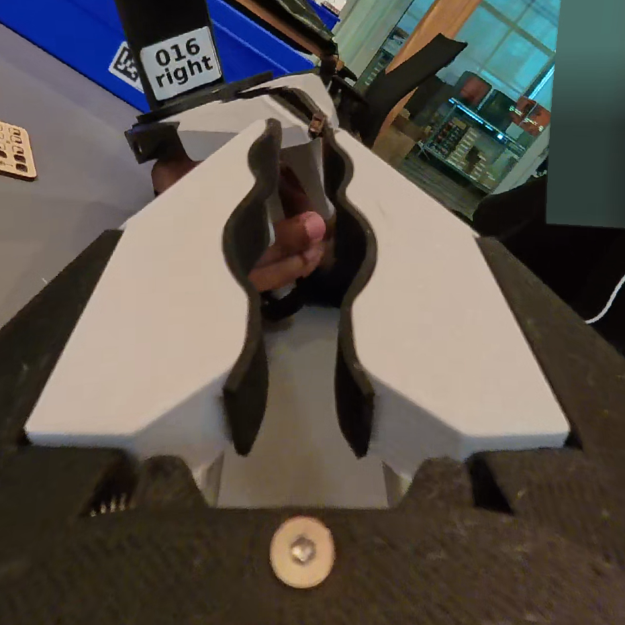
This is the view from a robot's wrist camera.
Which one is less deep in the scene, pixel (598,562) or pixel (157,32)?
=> pixel (598,562)
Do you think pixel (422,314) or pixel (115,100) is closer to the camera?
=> pixel (422,314)
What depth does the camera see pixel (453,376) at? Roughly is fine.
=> 8 cm
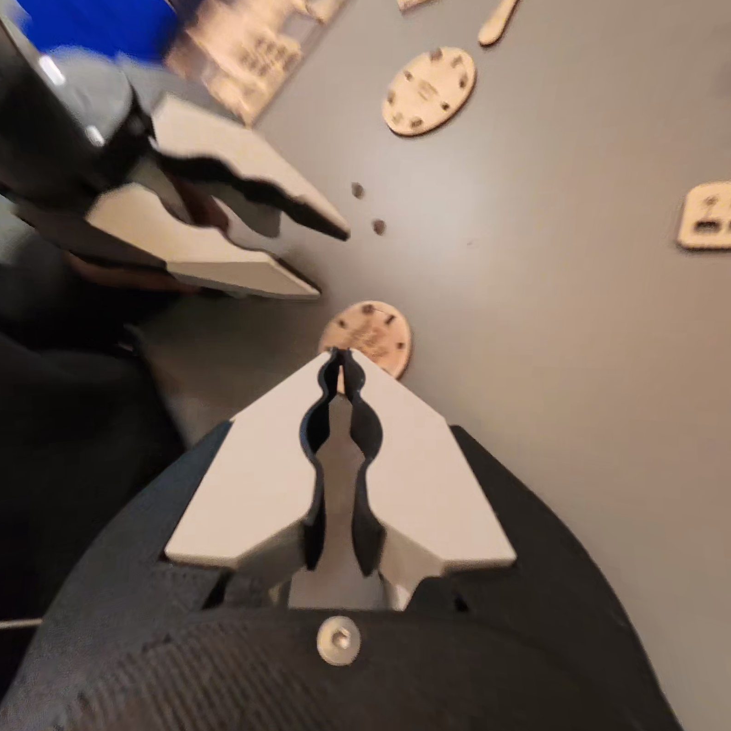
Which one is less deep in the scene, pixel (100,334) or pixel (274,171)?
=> pixel (274,171)
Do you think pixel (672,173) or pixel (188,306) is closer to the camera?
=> pixel (672,173)
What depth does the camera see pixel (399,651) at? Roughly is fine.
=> 5 cm
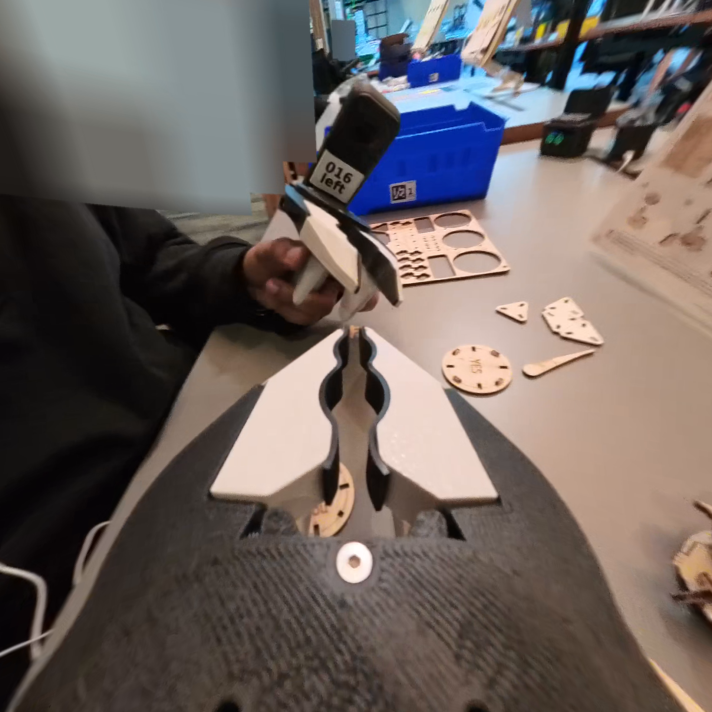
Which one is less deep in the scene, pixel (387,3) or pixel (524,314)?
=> pixel (524,314)
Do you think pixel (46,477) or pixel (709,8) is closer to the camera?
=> pixel (46,477)
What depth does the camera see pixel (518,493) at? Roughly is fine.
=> 6 cm
